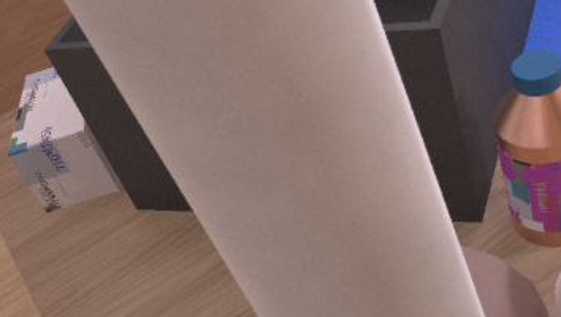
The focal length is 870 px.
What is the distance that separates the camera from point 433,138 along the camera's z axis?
0.584m

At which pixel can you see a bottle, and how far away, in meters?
(545,149), 0.533 meters

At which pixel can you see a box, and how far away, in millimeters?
(57, 146), 750 millimeters

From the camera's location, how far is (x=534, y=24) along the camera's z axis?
0.783m

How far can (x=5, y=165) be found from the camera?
87.4cm

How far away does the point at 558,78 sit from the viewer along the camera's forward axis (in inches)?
20.62

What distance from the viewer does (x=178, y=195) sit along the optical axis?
0.724 m

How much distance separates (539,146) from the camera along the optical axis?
1.750ft
